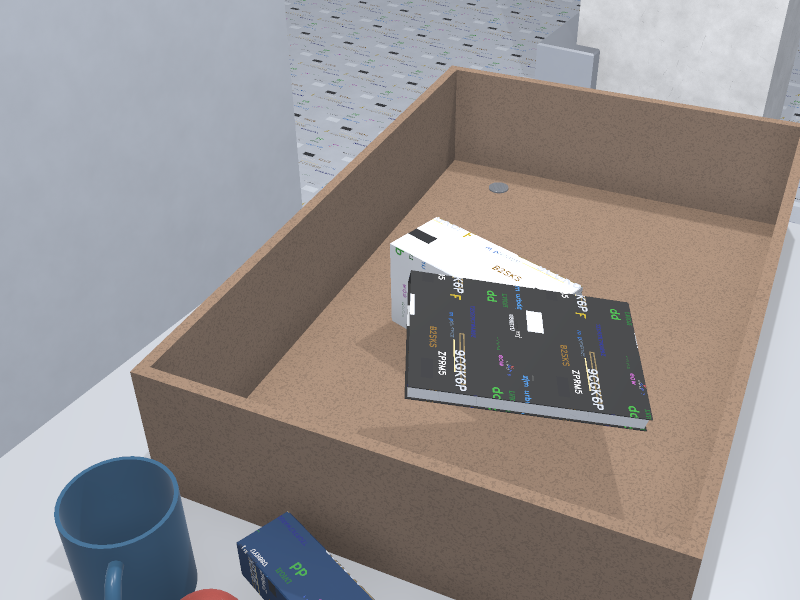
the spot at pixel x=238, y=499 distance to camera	70.6 centimetres
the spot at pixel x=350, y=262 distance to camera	95.7 centimetres
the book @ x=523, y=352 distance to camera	71.4 centimetres
